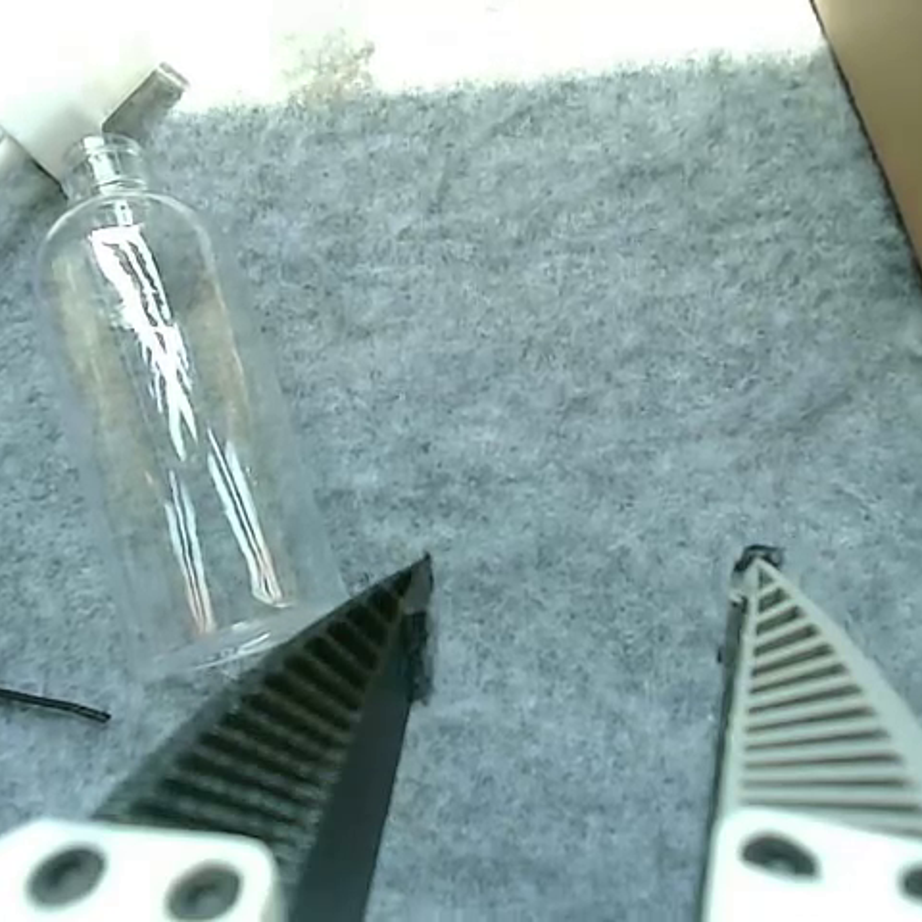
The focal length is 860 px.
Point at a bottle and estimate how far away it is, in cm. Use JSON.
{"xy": [177, 421], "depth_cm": 19.1}
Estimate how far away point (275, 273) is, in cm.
20.0
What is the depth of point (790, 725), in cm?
9.3
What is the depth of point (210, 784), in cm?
8.9
